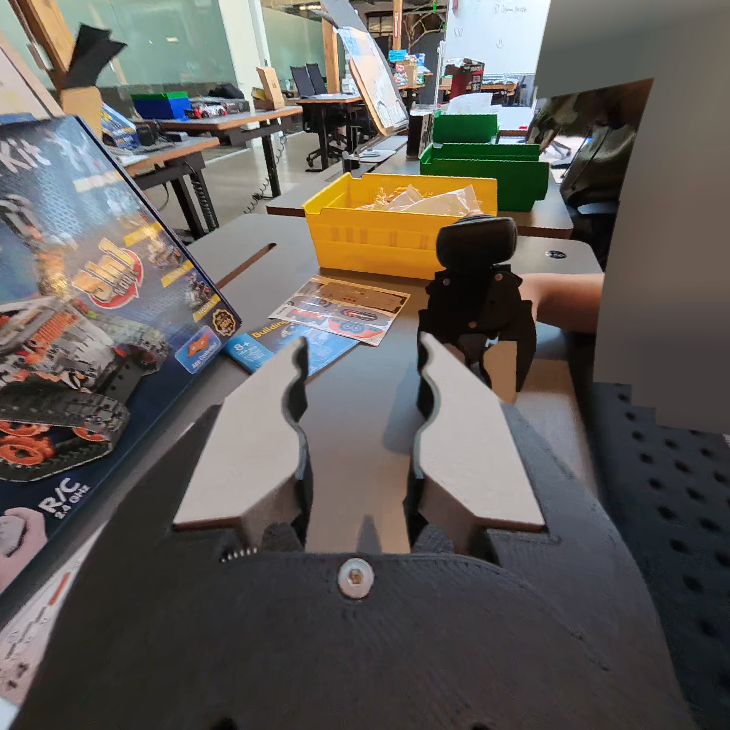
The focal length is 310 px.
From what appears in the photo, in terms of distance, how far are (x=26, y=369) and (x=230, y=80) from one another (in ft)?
21.904

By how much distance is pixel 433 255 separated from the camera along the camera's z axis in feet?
1.504

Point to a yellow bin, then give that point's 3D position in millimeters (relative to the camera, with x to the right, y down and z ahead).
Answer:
(379,245), at (22, -184, 471)

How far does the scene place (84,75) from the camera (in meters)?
1.221

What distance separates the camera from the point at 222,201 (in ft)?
10.740

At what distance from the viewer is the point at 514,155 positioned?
0.817m

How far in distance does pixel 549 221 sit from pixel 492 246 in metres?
0.658

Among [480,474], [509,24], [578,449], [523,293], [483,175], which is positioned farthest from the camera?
[509,24]

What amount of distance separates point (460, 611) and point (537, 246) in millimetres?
666

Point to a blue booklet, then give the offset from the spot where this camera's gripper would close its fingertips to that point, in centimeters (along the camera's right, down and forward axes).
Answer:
[257,351], offset (-12.9, -0.2, 21.7)

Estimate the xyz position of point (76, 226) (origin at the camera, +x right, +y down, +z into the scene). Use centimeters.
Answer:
(-23.1, -11.1, 24.6)

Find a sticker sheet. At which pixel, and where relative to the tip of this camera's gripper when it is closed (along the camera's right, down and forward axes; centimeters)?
[340,310], offset (-3.5, -6.3, 28.0)

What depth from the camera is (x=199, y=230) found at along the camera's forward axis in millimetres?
2328

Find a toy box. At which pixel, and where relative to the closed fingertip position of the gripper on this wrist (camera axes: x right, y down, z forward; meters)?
[91,296], offset (-0.219, -0.041, 0.093)

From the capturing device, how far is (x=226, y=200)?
330.0 cm

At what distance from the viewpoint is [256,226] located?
697 mm

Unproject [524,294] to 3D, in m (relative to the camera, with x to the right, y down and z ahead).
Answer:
(0.153, -0.067, 0.294)

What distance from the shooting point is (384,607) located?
0.047m

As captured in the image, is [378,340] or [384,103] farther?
[384,103]

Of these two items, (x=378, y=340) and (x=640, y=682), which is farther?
(x=378, y=340)

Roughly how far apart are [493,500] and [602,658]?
0.087ft
